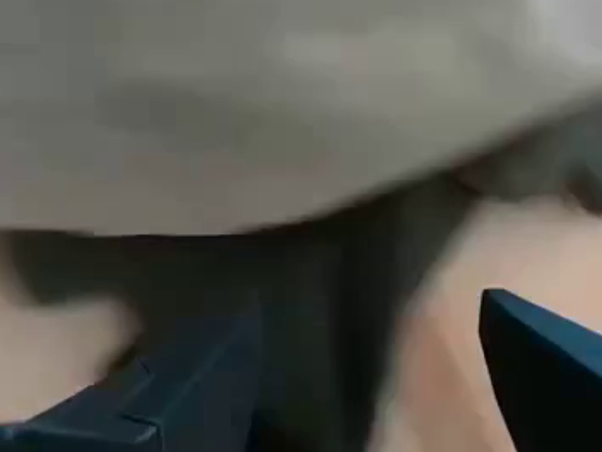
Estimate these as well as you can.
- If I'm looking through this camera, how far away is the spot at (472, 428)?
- approx. 9.0 in
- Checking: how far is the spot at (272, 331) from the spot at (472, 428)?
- approx. 3.7 in
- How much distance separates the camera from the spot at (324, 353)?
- approx. 8.6 in
